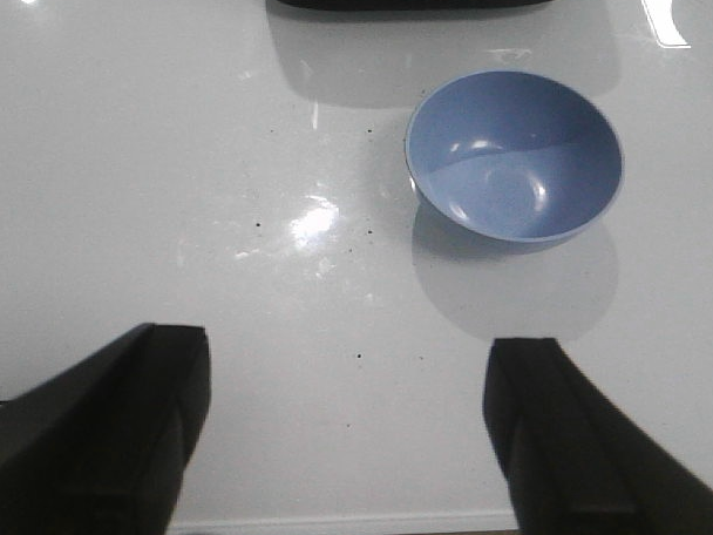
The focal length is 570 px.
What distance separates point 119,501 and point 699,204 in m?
0.428

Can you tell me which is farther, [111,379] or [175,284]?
[175,284]

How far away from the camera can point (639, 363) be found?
0.352 meters

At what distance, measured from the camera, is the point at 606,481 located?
76mm

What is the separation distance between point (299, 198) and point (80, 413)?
331 millimetres

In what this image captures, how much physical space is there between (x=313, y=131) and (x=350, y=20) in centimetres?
12.4

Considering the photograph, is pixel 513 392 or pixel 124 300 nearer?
pixel 513 392

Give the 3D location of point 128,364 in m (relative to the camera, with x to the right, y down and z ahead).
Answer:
(-0.038, 0.016, 0.096)

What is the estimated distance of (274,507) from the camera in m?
0.319

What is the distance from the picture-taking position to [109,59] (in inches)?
18.35

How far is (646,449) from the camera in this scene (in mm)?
81

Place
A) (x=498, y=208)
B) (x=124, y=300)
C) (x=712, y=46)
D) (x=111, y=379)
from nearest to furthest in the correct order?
1. (x=111, y=379)
2. (x=124, y=300)
3. (x=498, y=208)
4. (x=712, y=46)

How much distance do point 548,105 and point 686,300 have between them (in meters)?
0.155

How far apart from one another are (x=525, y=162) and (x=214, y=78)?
9.92 inches

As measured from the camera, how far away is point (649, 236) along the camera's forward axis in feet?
1.281

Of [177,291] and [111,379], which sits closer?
[111,379]

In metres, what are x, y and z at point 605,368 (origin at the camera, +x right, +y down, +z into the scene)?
(0.149, 0.060, 0.351)

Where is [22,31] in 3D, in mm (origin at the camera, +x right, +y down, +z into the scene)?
(-283, -200, 482)

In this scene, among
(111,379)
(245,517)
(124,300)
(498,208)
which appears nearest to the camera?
(111,379)

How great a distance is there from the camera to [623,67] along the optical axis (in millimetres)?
457

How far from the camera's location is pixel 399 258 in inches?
15.11

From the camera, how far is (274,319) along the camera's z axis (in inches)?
14.36

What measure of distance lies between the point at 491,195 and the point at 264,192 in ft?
0.527
